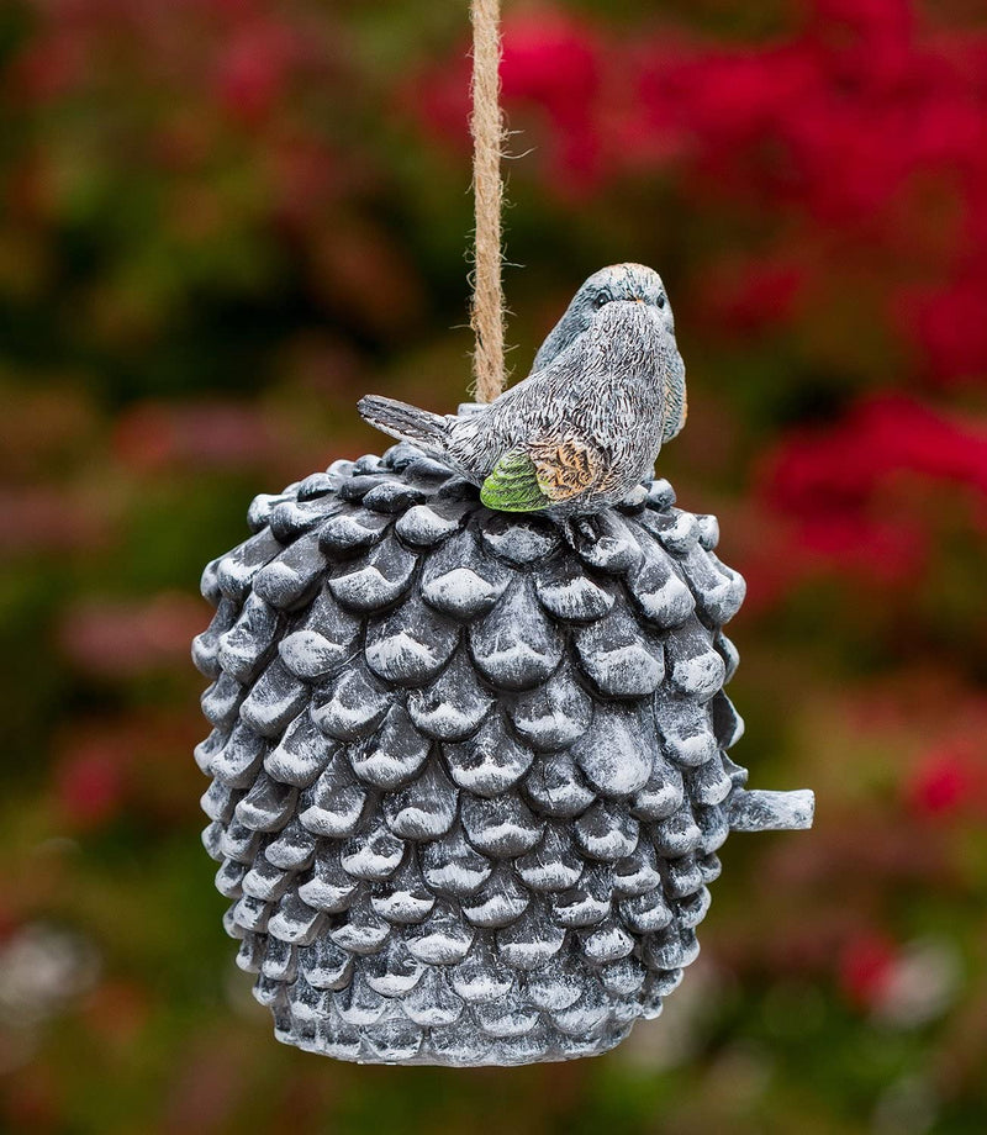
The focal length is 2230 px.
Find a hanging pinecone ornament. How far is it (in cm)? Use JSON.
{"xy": [479, 722], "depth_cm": 61.8}
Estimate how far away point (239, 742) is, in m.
0.652
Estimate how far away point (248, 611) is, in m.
0.649
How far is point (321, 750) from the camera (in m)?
0.629
